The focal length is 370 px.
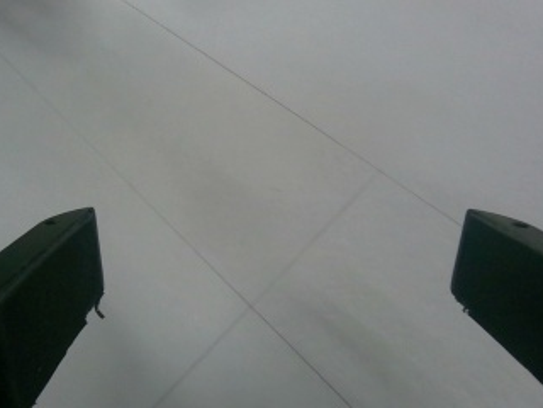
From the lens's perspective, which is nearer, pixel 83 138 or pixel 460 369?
pixel 460 369

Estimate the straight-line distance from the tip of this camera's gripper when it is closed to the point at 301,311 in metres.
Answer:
0.069

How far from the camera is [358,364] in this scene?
0.156 metres

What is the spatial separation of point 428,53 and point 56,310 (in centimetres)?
23.0

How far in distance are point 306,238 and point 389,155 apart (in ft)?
0.206

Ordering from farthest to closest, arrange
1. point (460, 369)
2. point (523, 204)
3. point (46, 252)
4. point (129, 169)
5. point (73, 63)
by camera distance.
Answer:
point (73, 63), point (129, 169), point (523, 204), point (460, 369), point (46, 252)

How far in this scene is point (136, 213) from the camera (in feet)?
0.630

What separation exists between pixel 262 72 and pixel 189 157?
71mm

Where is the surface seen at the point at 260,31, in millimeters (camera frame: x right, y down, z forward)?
(-8, -112, 240)

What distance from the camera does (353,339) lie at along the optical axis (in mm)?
160

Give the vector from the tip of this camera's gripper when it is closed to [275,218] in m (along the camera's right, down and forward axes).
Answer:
(0.002, 0.001, 0.073)

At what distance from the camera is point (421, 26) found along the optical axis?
231mm

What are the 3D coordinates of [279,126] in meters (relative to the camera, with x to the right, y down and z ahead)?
(0.004, -0.043, 0.208)

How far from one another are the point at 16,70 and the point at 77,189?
11.9 centimetres

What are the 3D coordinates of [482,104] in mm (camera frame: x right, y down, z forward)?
(112, -53, 205)

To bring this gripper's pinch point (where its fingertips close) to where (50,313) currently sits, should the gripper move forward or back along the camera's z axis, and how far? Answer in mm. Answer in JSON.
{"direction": "back", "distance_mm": 46}

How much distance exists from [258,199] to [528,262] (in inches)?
5.03

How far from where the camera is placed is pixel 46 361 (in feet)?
0.217

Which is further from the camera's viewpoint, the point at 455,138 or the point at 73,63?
the point at 73,63

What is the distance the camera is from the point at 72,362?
16.3 centimetres

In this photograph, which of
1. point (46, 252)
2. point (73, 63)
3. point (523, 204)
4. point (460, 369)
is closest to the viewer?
point (46, 252)

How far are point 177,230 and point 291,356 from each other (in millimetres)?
81

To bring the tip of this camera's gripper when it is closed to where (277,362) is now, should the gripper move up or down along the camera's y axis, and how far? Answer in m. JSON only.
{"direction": "down", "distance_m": 0.061}

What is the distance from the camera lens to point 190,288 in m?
0.174

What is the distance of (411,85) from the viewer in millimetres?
213

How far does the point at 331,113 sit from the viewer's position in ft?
0.687
